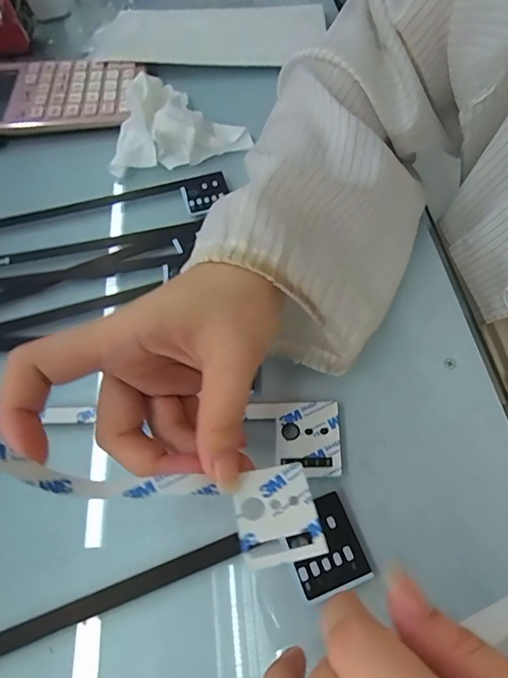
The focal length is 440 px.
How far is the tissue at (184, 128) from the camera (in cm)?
37.6
